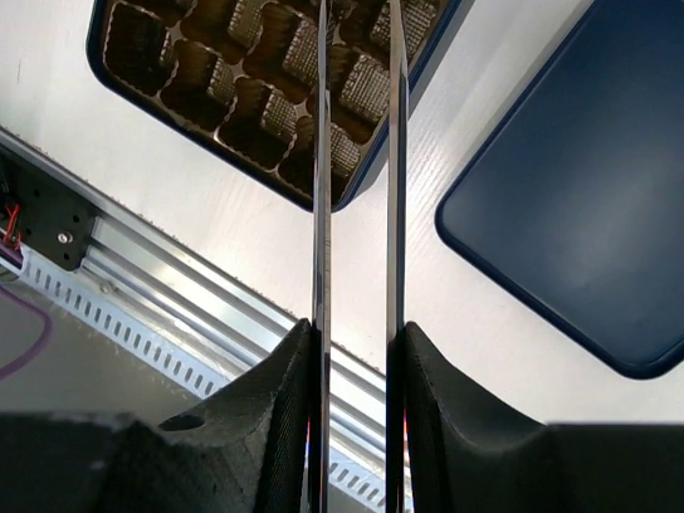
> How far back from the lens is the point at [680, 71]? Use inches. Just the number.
10.0
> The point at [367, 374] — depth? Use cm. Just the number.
38.7
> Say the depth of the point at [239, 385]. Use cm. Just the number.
9.3
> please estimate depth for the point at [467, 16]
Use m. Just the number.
0.280
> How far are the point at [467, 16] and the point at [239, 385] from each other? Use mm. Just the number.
263
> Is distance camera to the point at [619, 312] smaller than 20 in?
Yep.
